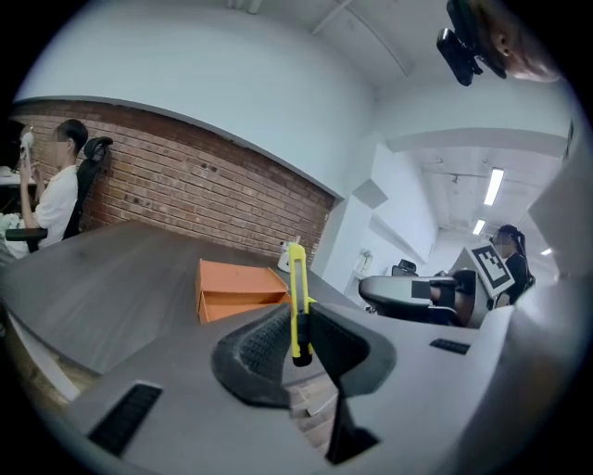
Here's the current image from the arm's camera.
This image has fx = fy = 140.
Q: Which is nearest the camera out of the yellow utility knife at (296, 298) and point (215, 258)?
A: The yellow utility knife at (296, 298) is nearer the lens.
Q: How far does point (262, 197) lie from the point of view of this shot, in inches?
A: Depth: 39.2in.
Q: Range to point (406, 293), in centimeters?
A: Roughly 11.1cm.
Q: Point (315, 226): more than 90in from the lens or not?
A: No.
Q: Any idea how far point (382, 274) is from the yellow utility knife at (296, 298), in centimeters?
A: Just about 266.2cm.
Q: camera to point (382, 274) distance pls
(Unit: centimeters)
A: Roughly 221.2cm from the viewpoint.
